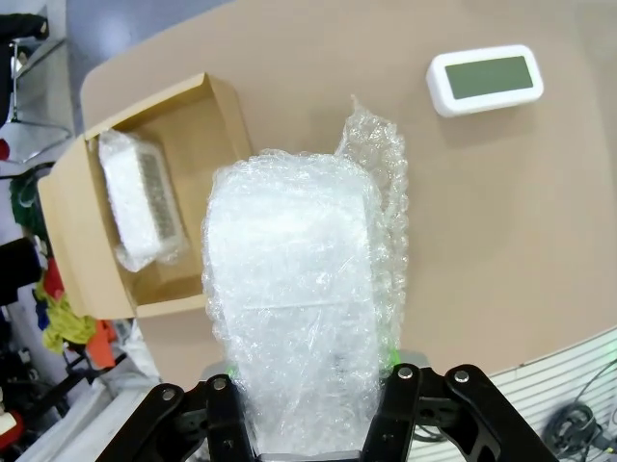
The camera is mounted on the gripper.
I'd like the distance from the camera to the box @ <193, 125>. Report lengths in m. approx. 0.427 m
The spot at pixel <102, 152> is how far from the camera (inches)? approx. 14.3 in
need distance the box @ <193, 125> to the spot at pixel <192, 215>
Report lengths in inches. approx. 4.7 in
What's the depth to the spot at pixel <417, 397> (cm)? approx. 9.4 cm
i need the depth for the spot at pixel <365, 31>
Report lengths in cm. approx. 38.2 cm
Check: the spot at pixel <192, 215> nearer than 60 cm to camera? yes
